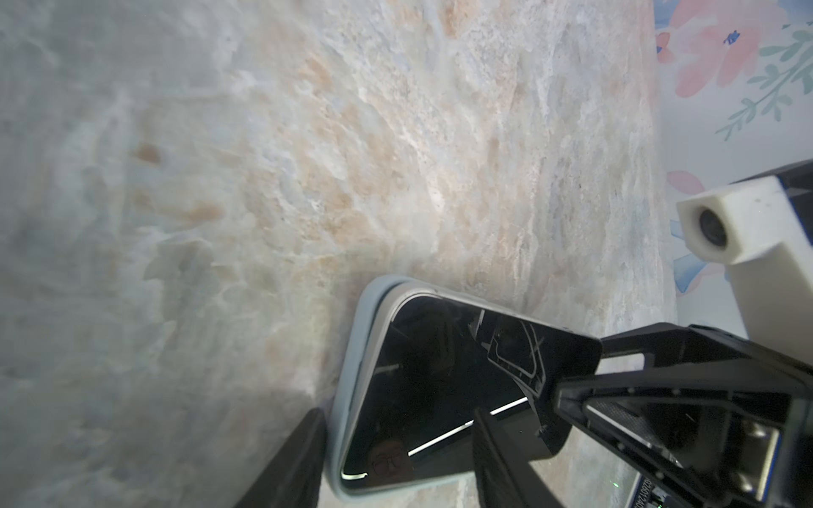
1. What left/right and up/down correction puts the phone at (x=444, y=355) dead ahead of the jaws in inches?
Right by 0.7 in; up by 0.4 in
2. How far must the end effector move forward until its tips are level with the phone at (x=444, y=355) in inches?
0.8 in
